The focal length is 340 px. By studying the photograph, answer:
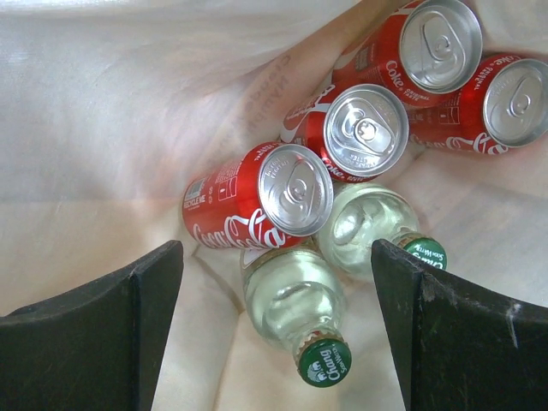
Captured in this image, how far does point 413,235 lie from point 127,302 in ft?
0.44

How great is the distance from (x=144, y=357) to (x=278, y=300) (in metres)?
0.11

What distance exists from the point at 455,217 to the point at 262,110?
0.18m

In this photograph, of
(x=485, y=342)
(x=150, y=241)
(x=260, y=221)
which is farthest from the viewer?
(x=150, y=241)

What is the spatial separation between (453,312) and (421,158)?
10.33 inches

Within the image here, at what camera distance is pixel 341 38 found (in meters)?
0.29

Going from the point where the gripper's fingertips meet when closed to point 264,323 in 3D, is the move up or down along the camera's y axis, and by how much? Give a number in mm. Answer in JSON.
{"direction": "down", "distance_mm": 54}

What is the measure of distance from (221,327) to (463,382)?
218mm

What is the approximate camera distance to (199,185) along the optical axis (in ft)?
0.78

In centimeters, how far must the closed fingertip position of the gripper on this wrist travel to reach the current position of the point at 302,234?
4.2

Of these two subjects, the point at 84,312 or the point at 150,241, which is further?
the point at 150,241

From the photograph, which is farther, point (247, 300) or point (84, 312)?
point (247, 300)

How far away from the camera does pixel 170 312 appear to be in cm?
13.3

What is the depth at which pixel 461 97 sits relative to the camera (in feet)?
0.73

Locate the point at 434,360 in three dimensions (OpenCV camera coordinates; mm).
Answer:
(42, 41, 91)

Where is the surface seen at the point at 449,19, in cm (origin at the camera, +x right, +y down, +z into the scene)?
(10.0, -11.2, 19.4)

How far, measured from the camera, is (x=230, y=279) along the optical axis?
0.29 m

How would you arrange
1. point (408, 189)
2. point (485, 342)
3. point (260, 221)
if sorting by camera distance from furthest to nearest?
point (408, 189) > point (260, 221) > point (485, 342)

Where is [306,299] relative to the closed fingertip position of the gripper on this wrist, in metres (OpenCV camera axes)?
(0.017, 0.038, 0.053)

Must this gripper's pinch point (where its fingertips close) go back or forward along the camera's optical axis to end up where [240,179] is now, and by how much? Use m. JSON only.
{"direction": "forward", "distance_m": 0.040}

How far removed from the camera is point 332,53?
28.9 cm

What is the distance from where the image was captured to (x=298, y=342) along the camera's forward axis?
6.74 inches

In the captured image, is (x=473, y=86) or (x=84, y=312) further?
(x=473, y=86)

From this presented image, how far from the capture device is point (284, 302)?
204 millimetres

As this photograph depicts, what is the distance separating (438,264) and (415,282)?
0.232 feet

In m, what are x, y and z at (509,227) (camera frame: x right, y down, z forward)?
(0.145, 0.011, 0.210)

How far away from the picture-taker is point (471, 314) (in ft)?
0.24
